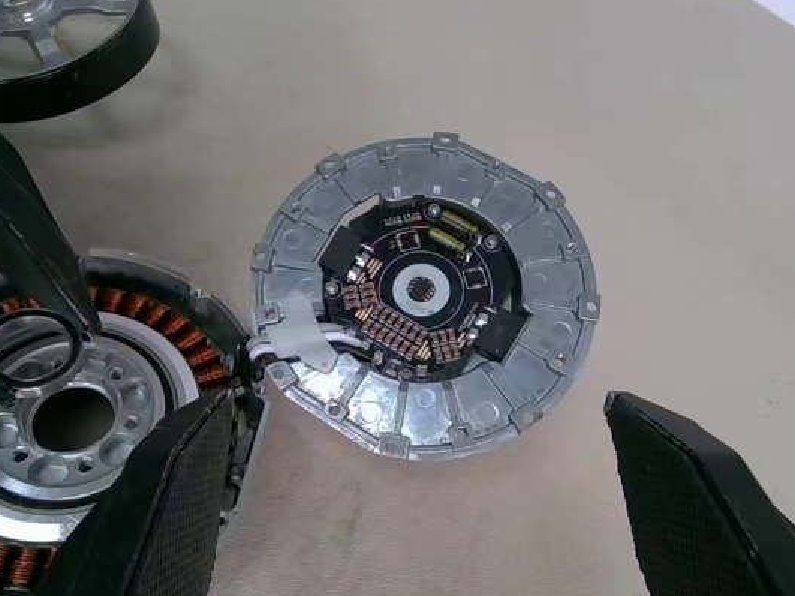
the tiny metal washer at (449,258)_width: 8.9 cm
the tiny metal washer at (449,258) depth estimate: 16.2 cm
